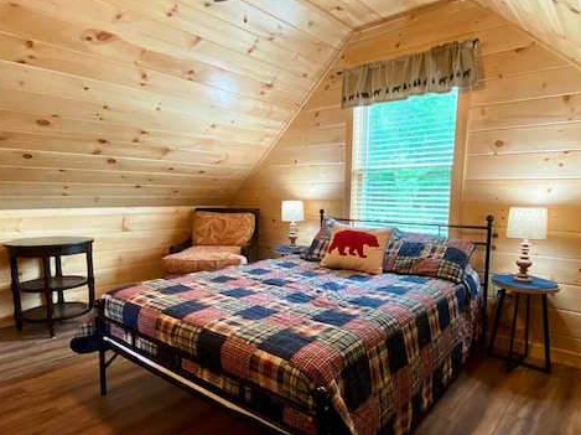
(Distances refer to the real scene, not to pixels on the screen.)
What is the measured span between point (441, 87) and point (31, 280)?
3.70 metres

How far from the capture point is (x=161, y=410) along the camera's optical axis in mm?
2051

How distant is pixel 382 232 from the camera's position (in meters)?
2.84

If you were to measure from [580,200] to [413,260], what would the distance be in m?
1.14

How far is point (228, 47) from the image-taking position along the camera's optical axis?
2.89 meters

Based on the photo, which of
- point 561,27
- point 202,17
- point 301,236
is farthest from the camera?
point 301,236

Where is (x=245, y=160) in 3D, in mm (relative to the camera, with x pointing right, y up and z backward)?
(-476, 607, -4212)

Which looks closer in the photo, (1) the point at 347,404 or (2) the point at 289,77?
(1) the point at 347,404

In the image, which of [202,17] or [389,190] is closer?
[202,17]

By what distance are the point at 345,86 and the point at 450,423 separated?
278cm

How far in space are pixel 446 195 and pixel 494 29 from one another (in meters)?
1.21

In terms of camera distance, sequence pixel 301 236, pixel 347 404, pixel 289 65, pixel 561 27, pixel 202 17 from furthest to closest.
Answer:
pixel 301 236, pixel 289 65, pixel 202 17, pixel 561 27, pixel 347 404

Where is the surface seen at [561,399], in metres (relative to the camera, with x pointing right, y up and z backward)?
(1.57, -1.06, -2.14)

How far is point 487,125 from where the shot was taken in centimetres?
286

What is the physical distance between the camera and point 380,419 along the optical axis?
59.7 inches

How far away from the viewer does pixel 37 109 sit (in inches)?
101

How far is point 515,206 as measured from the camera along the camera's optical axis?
2752 millimetres

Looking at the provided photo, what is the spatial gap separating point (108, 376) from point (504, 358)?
268cm

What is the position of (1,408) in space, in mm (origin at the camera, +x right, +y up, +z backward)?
(-1571, -1042, -2081)

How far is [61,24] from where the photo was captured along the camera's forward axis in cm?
221

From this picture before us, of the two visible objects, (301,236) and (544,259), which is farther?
(301,236)

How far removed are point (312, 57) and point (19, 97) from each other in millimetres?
2226

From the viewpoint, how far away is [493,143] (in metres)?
2.84
